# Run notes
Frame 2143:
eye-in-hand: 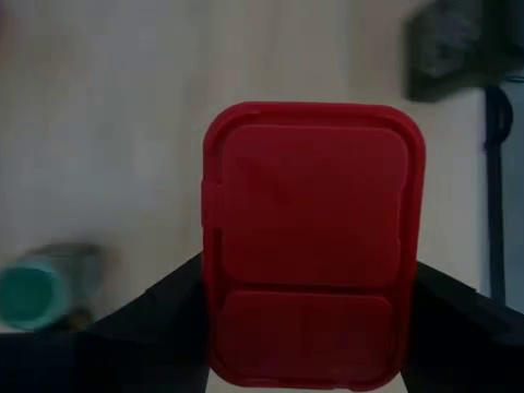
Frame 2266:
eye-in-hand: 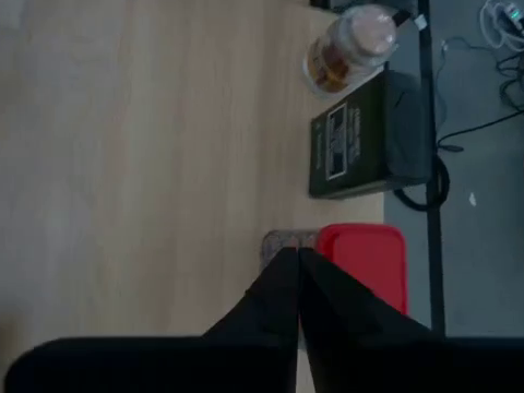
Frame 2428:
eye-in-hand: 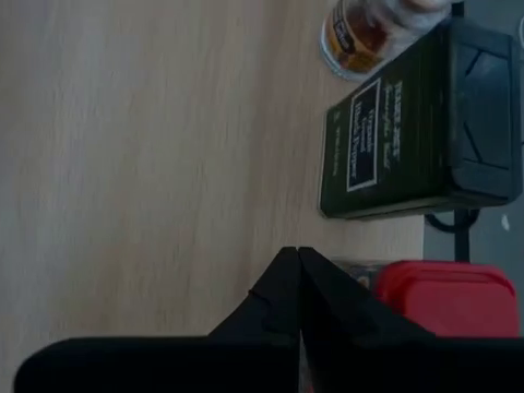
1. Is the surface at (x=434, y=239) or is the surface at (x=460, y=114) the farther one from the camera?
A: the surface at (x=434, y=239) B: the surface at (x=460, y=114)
A
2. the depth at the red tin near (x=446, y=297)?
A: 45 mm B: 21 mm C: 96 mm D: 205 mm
C
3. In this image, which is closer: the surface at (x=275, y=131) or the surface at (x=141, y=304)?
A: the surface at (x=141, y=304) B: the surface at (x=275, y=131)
A
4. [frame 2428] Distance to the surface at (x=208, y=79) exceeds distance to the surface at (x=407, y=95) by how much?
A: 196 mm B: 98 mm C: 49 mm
C
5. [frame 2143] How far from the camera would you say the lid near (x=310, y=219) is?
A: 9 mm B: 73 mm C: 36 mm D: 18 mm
B
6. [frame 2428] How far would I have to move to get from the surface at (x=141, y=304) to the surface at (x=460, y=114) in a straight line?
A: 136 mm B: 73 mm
A
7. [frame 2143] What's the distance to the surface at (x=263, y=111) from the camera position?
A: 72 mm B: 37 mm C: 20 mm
A
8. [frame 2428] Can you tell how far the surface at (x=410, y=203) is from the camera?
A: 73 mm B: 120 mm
B
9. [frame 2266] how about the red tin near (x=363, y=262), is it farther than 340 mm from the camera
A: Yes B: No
B
